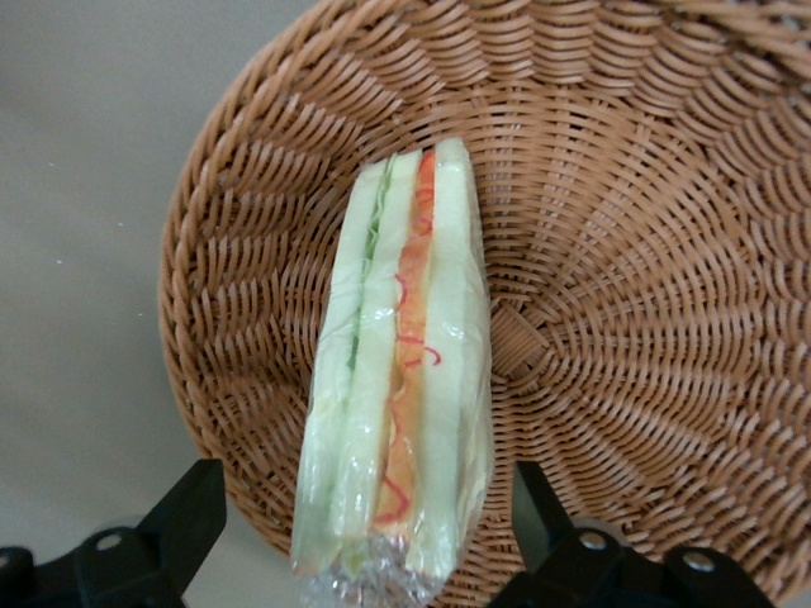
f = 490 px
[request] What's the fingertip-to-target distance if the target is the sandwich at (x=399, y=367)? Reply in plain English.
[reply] 39 mm away.
